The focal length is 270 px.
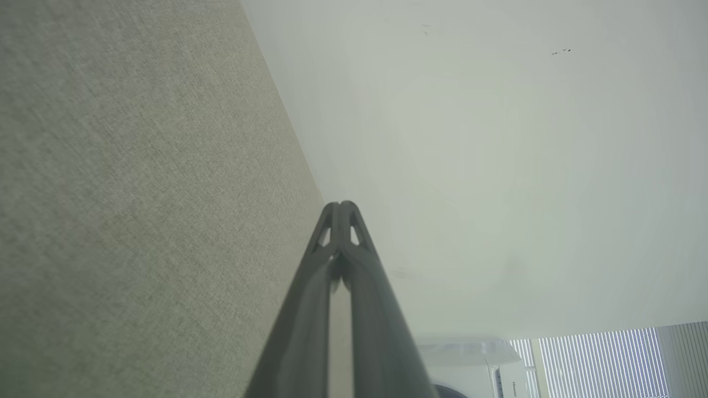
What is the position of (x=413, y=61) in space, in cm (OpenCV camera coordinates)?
(11.7, -25.4, 53.8)

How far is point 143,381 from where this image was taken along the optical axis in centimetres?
13.7

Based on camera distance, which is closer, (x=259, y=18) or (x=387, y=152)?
(x=259, y=18)

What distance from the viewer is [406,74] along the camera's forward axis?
1.814 ft

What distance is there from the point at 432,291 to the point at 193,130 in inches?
36.24

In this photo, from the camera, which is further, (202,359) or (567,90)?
(567,90)

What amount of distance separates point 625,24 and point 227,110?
0.700 meters

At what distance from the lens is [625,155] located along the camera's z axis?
0.597 meters

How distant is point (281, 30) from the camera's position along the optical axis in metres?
0.525

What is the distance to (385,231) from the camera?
2.612ft

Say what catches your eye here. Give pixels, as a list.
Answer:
- white appliance [475,365]

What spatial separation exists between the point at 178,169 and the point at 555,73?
664 millimetres

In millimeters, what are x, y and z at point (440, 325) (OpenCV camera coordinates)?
(327, 521, 1023)

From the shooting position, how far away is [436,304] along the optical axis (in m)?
0.967

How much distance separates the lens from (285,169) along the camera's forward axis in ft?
1.102

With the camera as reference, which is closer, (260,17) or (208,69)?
(208,69)

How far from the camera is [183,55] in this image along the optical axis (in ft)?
0.647

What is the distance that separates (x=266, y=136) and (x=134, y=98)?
0.505 ft
